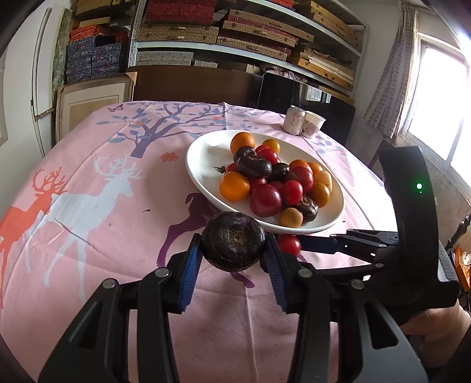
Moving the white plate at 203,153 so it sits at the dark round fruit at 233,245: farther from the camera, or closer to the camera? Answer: Closer
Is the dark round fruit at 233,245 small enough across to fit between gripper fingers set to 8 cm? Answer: Yes
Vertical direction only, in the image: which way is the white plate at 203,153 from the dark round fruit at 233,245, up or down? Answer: Up
